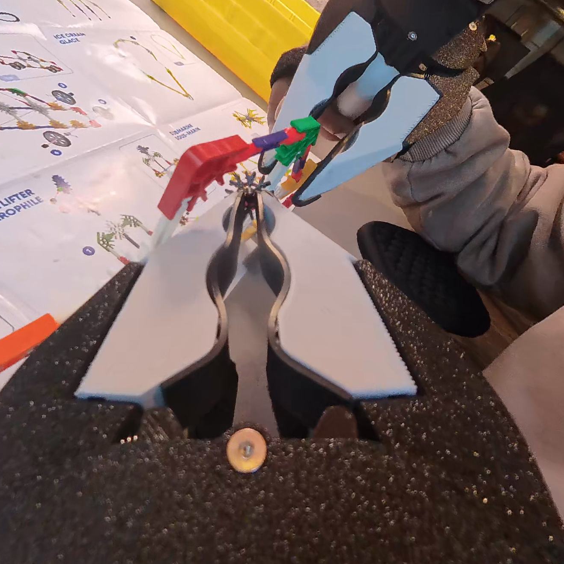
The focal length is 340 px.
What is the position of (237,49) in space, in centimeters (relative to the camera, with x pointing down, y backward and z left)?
(-32.4, -42.9, 6.2)

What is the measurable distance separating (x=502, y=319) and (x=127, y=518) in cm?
51.1

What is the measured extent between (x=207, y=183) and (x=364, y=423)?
0.241 feet

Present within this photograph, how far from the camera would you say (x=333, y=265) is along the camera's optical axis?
0.10 m

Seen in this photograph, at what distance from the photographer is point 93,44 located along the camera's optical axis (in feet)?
0.99

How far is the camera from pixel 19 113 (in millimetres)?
214

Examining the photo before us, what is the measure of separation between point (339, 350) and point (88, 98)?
308 mm

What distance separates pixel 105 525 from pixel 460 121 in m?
0.34

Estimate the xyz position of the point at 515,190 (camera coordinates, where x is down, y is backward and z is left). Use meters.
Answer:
(-0.099, -0.364, -0.239)

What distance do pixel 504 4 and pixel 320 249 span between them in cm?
673.5

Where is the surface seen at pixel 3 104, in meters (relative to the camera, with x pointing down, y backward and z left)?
(-0.124, -0.209, 0.194)

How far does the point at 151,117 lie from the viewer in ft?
0.96

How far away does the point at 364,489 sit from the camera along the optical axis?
54 millimetres

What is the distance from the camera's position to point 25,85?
0.750ft

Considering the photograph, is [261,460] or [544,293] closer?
[261,460]

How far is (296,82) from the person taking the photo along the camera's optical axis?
16.3 centimetres

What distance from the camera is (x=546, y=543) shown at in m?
0.06

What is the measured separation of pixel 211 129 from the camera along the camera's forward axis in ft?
1.12

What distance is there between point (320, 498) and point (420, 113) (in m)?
0.19
